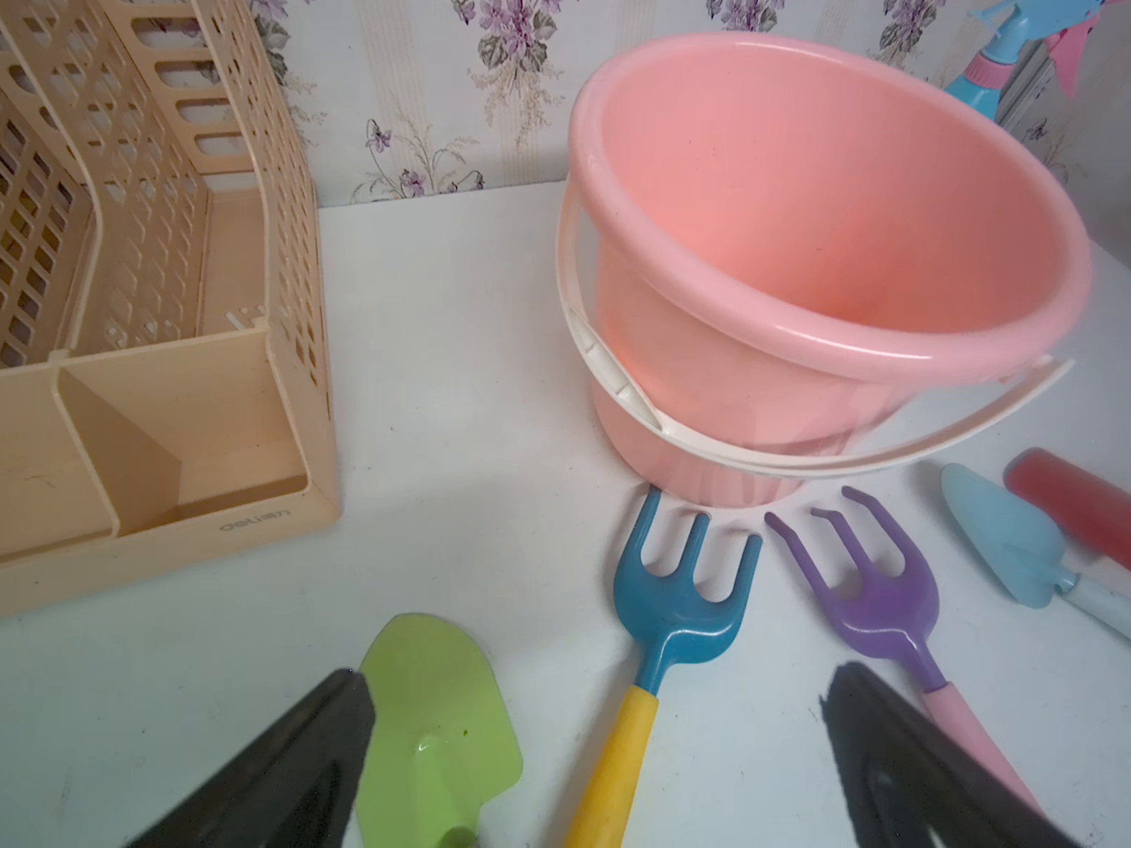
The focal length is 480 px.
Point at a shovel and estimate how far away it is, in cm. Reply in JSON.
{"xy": [441, 761], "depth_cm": 21.7}
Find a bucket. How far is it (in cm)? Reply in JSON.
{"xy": [843, 253], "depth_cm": 30.2}
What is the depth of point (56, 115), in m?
0.238
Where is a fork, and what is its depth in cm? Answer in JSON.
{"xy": [886, 622], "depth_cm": 26.7}
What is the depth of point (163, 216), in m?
0.321
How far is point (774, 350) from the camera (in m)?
0.149
